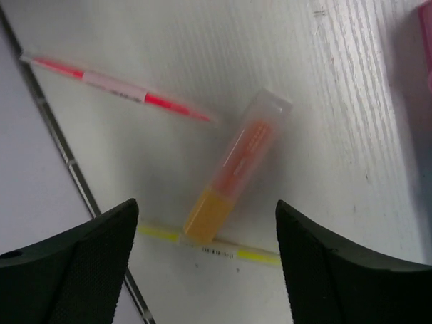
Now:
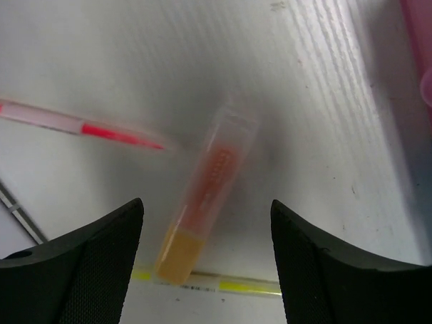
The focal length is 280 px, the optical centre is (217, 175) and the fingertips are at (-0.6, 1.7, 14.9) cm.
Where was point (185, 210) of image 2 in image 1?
[221, 175]
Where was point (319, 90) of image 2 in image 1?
[346, 84]
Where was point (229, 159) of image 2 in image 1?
[264, 132]
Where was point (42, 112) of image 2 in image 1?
[115, 80]
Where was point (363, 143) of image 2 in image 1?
[378, 134]
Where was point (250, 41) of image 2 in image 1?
[293, 39]
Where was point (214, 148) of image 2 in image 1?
[254, 122]
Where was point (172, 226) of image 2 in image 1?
[206, 190]
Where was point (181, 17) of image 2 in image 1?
[241, 16]
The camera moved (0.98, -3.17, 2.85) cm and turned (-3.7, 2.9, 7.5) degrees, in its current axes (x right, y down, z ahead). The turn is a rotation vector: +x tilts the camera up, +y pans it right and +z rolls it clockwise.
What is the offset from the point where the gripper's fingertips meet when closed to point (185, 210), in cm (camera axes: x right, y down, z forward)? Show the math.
Match in image 1: (221, 175)
Lens distortion: small
With the camera's turn undone = (221, 175) rotated by (3.7, -2.9, -7.5) degrees = (206, 157)
Shift in y = 157 - 210 = -53 px
Pixels from centre = 157 - 175 = -18 px
Depth = (focal length * move down - pixels from centre * move ahead) / shift = (280 * (-3.17) - (-18) * 2.85) / (-53) = (-887.6 - (-51.3)) / (-53) = -836.3 / (-53) = 15.8 cm
Right of the camera = (x - centre x) * depth / focal length = (185 - 217) * 15.8 / 280 = -1.8 cm
Down from the camera = (y - centre y) * depth / focal length = (210 - 175) * 15.8 / 280 = 2.0 cm
From the fingertips = (right, down, depth) - fingertips = (-1.8, 2.0, 15.8) - (-0.6, 1.7, 14.9) = (-1.2, 0.3, 0.9) cm
Between the fingers? yes
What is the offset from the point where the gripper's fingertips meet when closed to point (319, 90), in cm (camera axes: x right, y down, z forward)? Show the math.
Match in image 1: (346, 84)
Lens distortion: small
With the camera's turn undone = (346, 84) rotated by (3.7, -2.9, -7.5) degrees = (318, 50)
Shift in y = 50 - 90 = -40 px
Pixels from centre = 50 - 175 = -125 px
Depth = (focal length * move down - pixels from centre * move ahead) / shift = (280 * (-3.17) - (-125) * 2.85) / (-40) = (-887.6 - (-356.25)) / (-40) = -531.35 / (-40) = 13.3 cm
Right of the camera = (x - centre x) * depth / focal length = (319 - 217) * 13.3 / 280 = 4.8 cm
Down from the camera = (y - centre y) * depth / focal length = (90 - 175) * 13.3 / 280 = -4.0 cm
From the fingertips = (right, down, depth) - fingertips = (4.8, -4.0, 13.3) - (-0.6, 1.7, 14.9) = (5.4, -5.7, -1.6) cm
Between the fingers? no
